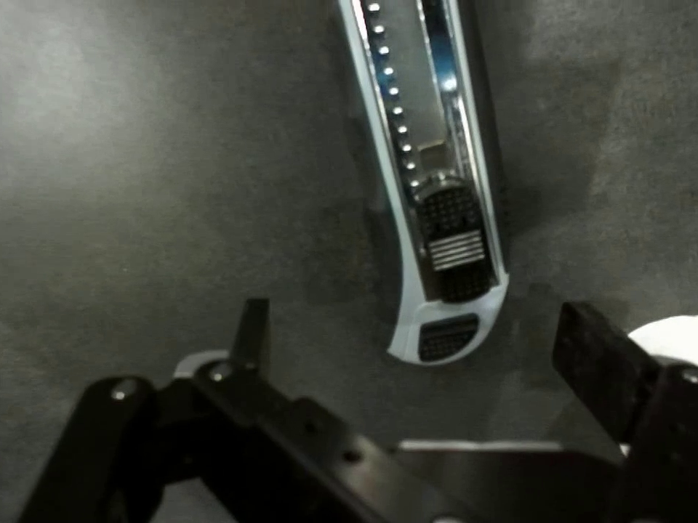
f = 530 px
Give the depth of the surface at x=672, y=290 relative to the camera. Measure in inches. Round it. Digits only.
7

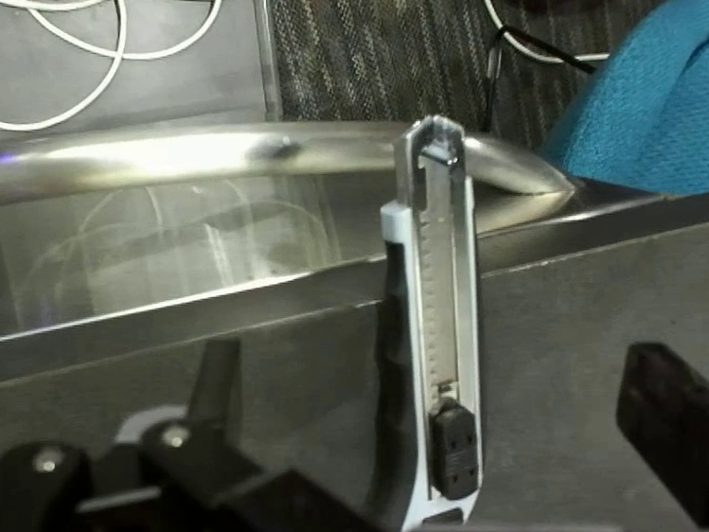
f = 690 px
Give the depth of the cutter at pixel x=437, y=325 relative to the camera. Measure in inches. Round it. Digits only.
10

